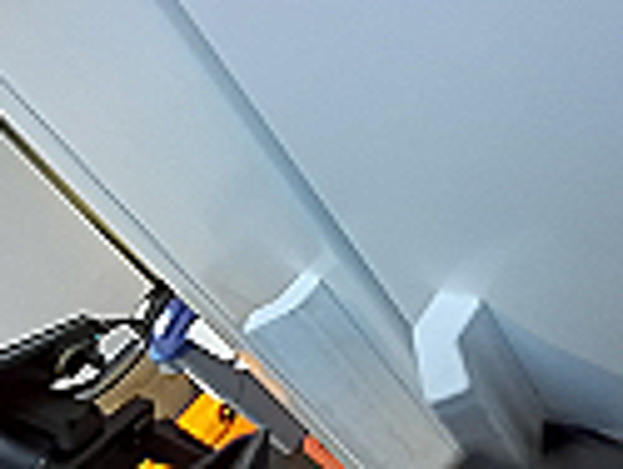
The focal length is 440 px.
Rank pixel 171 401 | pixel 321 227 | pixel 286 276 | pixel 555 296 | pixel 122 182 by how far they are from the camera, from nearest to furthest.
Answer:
pixel 555 296 → pixel 321 227 → pixel 286 276 → pixel 122 182 → pixel 171 401

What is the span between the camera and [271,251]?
7.93 inches

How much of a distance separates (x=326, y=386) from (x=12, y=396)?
0.213 meters

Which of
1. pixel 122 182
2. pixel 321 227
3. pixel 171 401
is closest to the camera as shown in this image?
pixel 321 227

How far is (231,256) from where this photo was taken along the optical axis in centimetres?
25.9

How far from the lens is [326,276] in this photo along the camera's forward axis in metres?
0.165

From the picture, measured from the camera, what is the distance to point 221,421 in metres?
1.920

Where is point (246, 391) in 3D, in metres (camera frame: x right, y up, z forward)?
(-0.210, -0.516, 1.438)

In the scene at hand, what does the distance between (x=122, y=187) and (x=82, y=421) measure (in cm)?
15.4

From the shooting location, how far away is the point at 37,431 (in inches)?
10.44

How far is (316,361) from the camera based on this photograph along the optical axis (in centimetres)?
17.0

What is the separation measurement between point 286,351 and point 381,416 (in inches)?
2.07

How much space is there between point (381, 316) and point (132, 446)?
23.2cm

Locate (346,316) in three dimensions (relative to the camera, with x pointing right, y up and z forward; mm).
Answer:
(14, -32, 169)

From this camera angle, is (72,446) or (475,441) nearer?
(475,441)

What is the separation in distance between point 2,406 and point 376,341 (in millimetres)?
235

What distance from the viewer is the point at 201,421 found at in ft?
6.587

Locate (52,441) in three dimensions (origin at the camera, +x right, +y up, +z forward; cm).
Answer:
(-15.3, -12.3, 26.6)

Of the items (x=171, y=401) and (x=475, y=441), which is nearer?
(x=475, y=441)

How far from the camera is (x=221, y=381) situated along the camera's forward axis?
4.529ft

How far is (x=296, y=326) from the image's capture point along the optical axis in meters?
0.165

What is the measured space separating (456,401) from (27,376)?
0.283m
